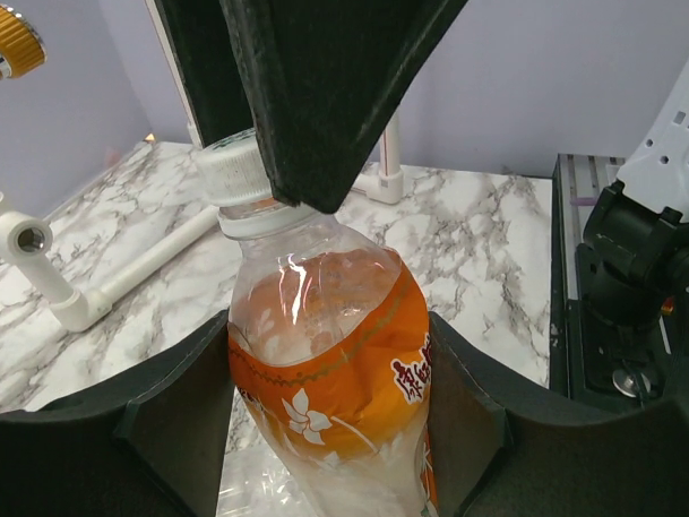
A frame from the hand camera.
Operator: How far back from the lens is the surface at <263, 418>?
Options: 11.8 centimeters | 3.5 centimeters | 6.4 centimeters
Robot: 11.8 centimeters
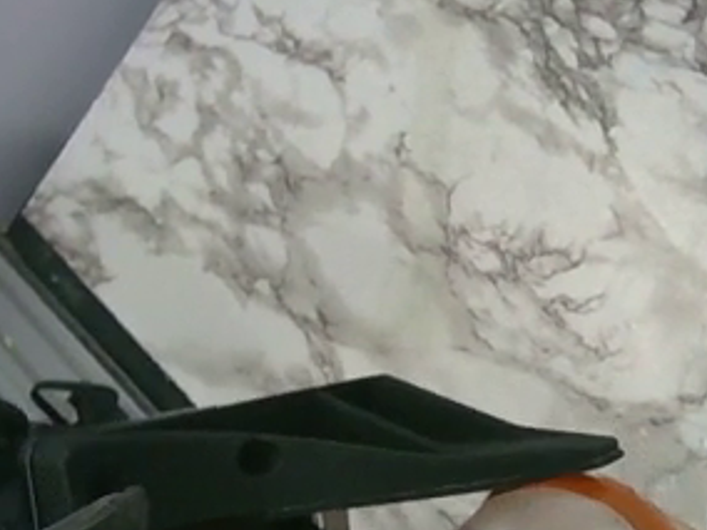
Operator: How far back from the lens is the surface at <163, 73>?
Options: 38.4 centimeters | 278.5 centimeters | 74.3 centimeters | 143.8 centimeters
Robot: 74.3 centimeters
